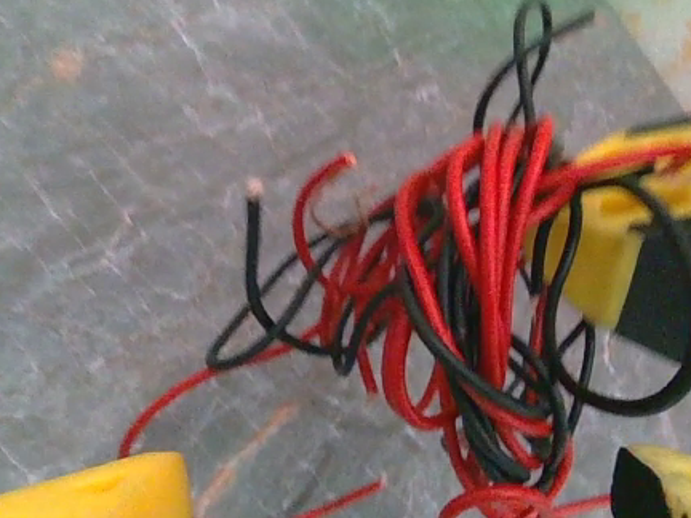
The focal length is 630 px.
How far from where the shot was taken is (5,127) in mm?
240

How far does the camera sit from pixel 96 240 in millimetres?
236

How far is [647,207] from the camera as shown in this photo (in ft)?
0.484

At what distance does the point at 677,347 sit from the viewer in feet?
0.538

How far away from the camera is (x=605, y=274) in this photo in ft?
0.516

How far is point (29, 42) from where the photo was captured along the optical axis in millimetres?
262

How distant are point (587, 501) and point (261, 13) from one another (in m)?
0.296

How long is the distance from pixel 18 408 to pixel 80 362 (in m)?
0.023

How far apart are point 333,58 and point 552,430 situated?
0.894 ft

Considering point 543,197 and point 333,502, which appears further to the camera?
point 333,502

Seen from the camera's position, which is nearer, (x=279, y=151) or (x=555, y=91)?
(x=279, y=151)

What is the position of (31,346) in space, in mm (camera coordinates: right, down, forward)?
(-101, 28, 209)

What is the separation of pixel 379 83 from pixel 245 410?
0.213m

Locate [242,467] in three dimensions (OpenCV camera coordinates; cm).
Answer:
(-3.6, 7.3, 22.3)

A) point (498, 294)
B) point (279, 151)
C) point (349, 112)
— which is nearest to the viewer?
point (498, 294)

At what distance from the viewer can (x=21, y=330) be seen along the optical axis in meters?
0.210

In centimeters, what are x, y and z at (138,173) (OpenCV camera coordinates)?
(-8.3, -3.5, 25.8)

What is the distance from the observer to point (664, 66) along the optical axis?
65.8cm

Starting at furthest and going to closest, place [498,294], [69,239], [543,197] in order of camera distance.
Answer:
[69,239] → [543,197] → [498,294]

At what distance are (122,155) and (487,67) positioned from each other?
0.276m

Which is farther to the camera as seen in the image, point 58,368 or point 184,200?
point 184,200

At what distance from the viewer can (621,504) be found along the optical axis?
8.8 centimetres

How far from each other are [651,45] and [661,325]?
61.8 centimetres
